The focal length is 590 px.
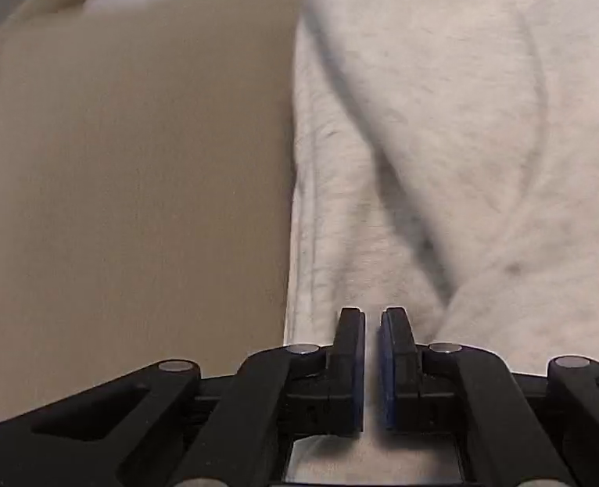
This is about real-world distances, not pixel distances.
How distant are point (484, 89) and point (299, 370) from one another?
0.099 m

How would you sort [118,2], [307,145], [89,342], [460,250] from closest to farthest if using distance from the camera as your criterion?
[460,250], [307,145], [89,342], [118,2]

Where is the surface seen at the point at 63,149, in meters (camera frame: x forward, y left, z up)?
(0.264, 0.115, 0.043)

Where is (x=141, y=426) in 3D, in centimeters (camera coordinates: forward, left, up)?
(7.9, 2.3, -2.6)

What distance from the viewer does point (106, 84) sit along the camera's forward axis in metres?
0.283

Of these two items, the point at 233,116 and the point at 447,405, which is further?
the point at 233,116

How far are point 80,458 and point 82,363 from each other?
0.508 ft

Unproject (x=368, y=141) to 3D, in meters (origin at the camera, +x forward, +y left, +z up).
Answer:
(0.161, -0.019, 0.029)

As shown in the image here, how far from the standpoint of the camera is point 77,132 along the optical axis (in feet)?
0.880

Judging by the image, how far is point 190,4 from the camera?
0.311 m

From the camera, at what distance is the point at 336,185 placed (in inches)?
6.14

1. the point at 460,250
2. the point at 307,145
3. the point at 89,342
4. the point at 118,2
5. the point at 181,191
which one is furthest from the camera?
the point at 118,2

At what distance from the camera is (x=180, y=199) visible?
23.9 centimetres

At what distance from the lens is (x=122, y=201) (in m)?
0.243

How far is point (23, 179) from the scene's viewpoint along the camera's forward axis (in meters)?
0.258

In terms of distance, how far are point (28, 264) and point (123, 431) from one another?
183 millimetres

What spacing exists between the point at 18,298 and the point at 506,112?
0.661 feet

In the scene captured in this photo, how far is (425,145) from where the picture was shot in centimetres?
15.1

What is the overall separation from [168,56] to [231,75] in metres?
0.040

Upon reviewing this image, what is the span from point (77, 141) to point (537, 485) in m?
0.256

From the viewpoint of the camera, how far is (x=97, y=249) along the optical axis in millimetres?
233

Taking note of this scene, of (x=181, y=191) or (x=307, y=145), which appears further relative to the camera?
(x=181, y=191)

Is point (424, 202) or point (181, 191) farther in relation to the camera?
point (181, 191)
